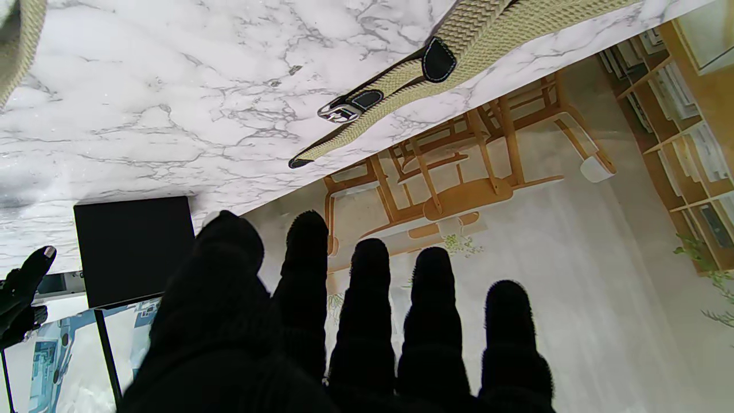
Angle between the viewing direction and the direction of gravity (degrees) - 80 deg
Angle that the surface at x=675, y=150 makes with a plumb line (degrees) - 2 deg
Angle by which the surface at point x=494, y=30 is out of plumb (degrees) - 78 deg
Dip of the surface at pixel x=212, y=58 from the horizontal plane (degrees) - 0 deg
